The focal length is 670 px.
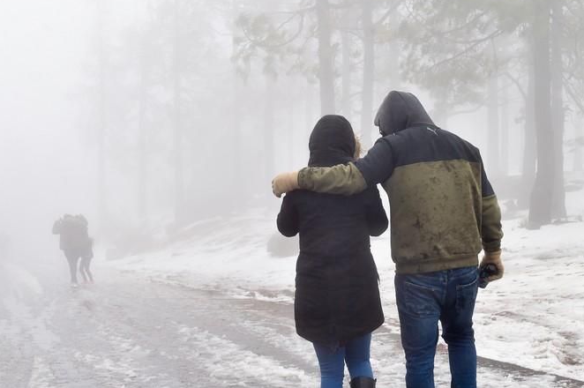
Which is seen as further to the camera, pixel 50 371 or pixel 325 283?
pixel 50 371

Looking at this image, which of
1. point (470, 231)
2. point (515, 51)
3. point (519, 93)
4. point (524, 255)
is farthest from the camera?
point (519, 93)

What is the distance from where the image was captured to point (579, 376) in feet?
17.6

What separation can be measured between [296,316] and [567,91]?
16.5 meters

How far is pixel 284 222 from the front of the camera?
3845mm

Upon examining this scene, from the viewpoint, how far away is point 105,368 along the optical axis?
6.91 m

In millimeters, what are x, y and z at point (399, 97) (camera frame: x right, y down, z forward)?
(626, -563, 3906)

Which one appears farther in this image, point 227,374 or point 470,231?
point 227,374

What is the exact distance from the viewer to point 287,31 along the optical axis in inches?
748

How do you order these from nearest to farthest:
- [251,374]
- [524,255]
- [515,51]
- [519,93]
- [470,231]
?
[470,231] → [251,374] → [524,255] → [515,51] → [519,93]

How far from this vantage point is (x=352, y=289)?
3720mm

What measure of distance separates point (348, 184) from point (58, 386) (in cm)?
394

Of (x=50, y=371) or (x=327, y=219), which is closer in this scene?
(x=327, y=219)

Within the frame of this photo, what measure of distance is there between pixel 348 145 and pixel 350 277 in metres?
0.78

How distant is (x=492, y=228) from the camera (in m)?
3.81

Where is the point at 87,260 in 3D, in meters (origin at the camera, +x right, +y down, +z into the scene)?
(-5.25, 1.73, 17.78)

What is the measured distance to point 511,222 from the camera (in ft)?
55.4

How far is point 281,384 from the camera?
5.70 metres

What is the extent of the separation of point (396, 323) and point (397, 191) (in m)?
5.13

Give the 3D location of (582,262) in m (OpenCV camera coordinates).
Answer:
(4.61, 1.08, 10.38)

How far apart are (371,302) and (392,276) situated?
8.88 m

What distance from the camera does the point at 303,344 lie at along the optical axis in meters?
7.42

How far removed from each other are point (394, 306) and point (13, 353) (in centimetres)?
506
